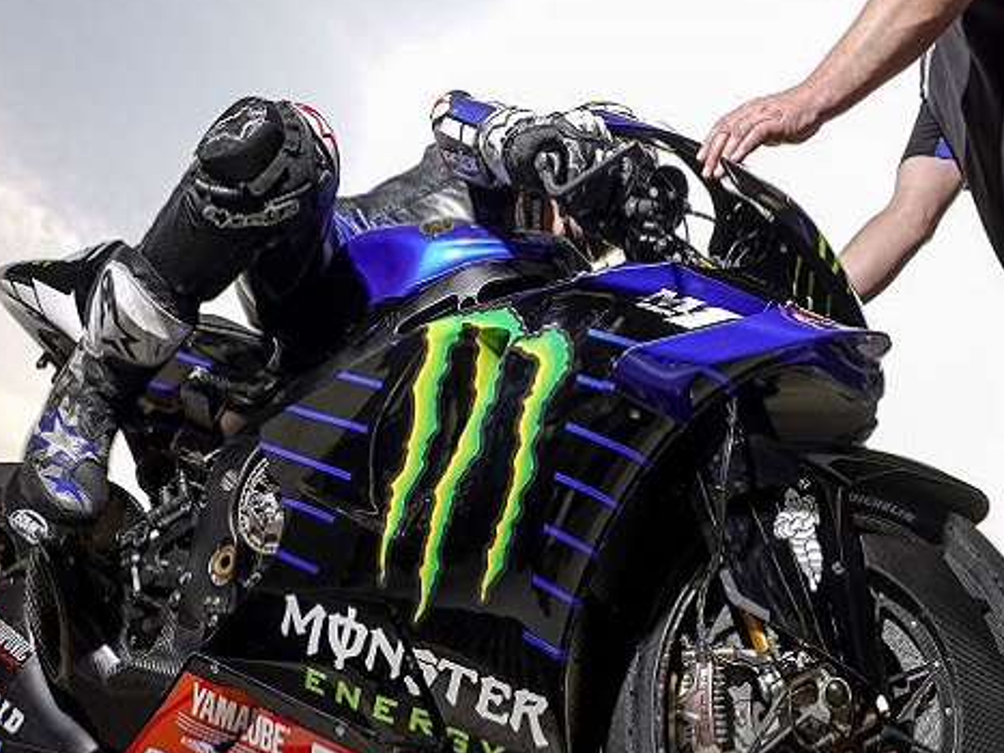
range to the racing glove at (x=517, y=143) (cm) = 150
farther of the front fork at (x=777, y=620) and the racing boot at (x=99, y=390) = racing boot
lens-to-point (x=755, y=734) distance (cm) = 134
